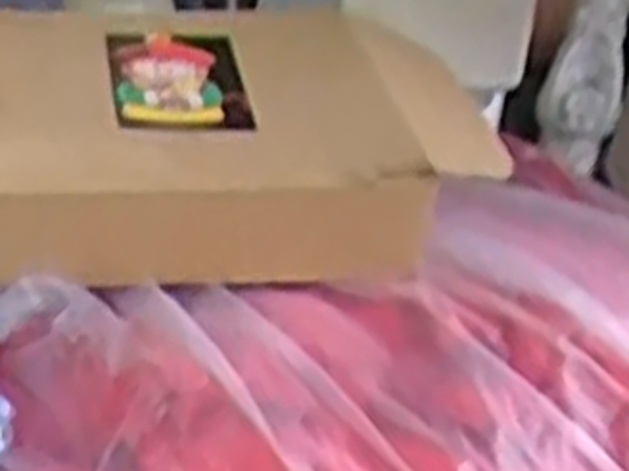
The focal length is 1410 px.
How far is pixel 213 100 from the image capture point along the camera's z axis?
0.815 metres

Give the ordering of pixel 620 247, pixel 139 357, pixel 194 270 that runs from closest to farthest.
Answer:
1. pixel 139 357
2. pixel 194 270
3. pixel 620 247

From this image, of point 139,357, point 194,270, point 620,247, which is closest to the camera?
point 139,357

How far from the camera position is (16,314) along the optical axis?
751mm

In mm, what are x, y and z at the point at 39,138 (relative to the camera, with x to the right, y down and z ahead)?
(-147, -52, 748)

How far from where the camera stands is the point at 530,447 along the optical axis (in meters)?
0.735

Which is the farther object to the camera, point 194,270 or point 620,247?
point 620,247

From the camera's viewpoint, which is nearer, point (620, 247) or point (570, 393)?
point (570, 393)

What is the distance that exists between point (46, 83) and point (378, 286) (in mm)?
219

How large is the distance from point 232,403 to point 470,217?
0.244 meters

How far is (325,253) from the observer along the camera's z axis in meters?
0.796

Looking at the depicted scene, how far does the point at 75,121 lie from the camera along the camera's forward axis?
76.7 cm

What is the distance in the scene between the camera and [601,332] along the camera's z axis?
79.7 cm

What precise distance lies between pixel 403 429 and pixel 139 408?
13.5 centimetres

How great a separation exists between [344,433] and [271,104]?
21.3cm

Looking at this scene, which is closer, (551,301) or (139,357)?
(139,357)

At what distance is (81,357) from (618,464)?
28.9cm

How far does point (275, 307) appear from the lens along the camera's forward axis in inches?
30.50

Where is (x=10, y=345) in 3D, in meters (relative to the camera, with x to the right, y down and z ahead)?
(-0.162, 0.058, 0.740)

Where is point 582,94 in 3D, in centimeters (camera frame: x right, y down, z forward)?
(42.6, -22.4, 230.0)

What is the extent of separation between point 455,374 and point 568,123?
168.7 centimetres

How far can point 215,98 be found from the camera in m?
0.817

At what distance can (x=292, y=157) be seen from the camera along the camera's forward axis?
30.70 inches
